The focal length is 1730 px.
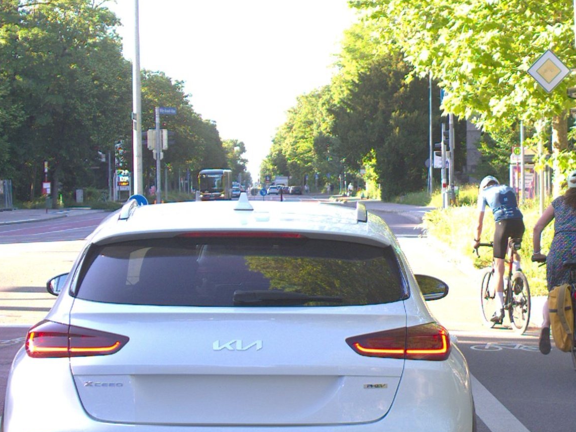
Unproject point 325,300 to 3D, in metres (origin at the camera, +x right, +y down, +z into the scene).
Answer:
(0.13, 0.30, 6.19)

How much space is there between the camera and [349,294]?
6211 millimetres

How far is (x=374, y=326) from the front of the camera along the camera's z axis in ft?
20.3

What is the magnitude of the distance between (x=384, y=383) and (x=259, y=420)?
1.53 feet

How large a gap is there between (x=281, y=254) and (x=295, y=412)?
2.12 ft

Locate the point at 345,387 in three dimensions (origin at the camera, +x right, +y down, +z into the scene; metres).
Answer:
(0.20, 0.60, 6.07)

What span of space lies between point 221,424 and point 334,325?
53 cm

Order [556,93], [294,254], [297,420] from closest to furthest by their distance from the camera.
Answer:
[297,420], [294,254], [556,93]

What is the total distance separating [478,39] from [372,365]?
17875mm

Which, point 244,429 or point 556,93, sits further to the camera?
point 556,93

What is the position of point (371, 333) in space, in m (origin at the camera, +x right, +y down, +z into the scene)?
(0.30, 0.42, 6.20)

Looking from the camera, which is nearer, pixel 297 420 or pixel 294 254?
pixel 297 420

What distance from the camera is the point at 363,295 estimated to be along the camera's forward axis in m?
6.29

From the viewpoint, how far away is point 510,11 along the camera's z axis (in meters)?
24.5

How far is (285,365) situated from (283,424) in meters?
0.21

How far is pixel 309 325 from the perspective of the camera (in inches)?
239

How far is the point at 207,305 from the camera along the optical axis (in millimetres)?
6102

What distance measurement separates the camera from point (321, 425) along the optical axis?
6.07 m

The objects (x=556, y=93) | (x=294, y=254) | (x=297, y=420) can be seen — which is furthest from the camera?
(x=556, y=93)

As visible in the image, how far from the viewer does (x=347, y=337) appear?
20.2 feet

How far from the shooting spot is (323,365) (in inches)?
240

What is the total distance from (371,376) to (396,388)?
0.37 ft
